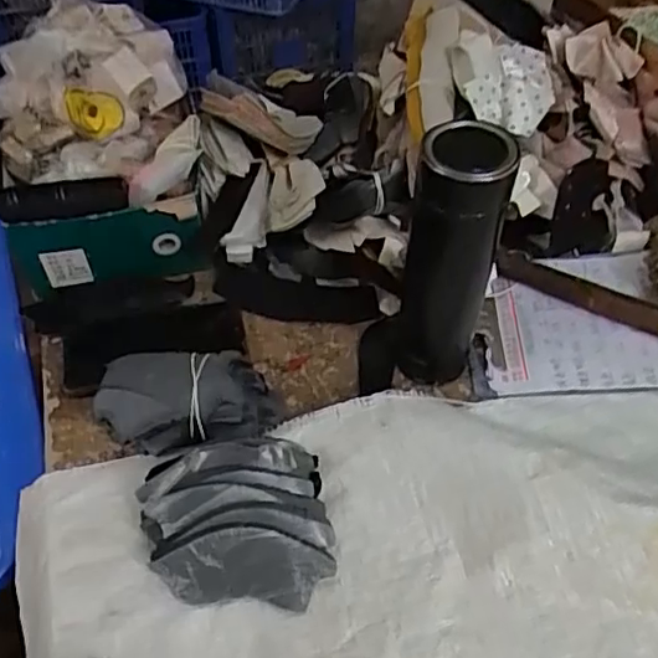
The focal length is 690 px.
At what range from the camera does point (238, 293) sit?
2.200 feet

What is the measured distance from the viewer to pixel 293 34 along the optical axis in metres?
2.08

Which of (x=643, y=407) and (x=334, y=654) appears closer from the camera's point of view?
(x=334, y=654)

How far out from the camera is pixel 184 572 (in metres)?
0.47

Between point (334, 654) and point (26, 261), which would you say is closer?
point (334, 654)

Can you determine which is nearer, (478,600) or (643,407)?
(478,600)

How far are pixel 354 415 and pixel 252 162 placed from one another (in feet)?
1.05

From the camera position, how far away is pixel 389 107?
0.72 m

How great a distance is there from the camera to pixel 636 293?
66.2 centimetres

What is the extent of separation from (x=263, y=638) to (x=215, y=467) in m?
0.12

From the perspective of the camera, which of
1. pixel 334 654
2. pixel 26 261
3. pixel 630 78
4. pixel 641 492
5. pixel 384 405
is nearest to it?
pixel 334 654

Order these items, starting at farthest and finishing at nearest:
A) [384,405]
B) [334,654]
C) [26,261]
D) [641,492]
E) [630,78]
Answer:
1. [630,78]
2. [26,261]
3. [384,405]
4. [641,492]
5. [334,654]

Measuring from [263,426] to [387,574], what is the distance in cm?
15.1

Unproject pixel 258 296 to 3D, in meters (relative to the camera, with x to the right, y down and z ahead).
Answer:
(-0.068, -0.032, 0.669)

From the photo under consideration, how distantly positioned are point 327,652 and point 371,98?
549mm

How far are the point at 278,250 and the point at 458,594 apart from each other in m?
0.36

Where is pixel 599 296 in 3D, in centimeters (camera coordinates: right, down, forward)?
(24.2, -2.9, 63.8)

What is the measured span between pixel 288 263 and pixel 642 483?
1.217 ft

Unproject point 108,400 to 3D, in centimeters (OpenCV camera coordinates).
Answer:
(-17.1, 5.5, 52.8)

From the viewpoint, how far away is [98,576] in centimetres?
49.0

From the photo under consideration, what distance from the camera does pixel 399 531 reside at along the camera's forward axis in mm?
515

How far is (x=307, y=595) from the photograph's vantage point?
480 millimetres

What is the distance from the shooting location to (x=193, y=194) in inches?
24.63
